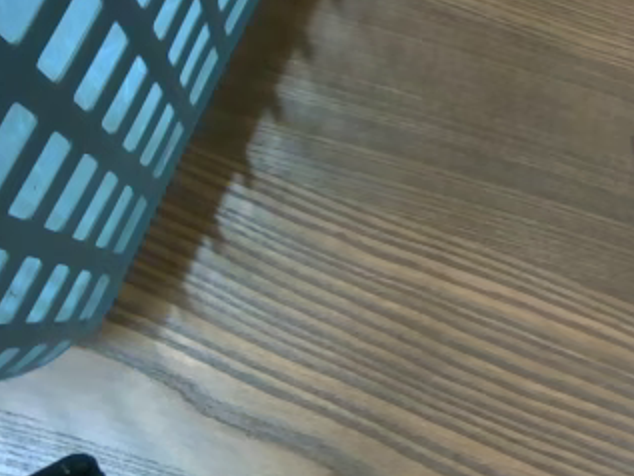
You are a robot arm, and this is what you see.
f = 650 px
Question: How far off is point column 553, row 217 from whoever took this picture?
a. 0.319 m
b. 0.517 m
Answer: a

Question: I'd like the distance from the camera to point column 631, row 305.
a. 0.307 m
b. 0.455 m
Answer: a

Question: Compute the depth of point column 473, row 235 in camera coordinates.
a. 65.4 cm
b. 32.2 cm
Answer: b

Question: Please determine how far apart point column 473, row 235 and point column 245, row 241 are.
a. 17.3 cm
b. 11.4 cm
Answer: b

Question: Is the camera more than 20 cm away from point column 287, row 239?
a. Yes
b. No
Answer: a

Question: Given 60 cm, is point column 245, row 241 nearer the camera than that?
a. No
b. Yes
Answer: b

